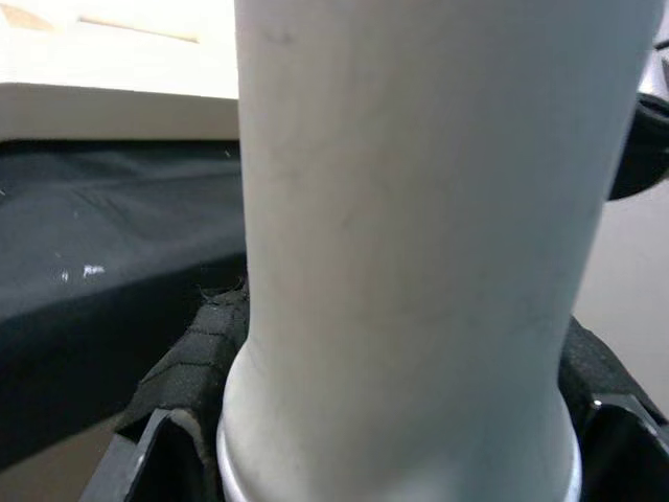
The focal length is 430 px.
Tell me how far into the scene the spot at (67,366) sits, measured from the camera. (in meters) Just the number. 0.148
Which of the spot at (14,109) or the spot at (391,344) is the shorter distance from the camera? spot at (391,344)
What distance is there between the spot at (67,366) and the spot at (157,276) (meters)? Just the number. 0.052
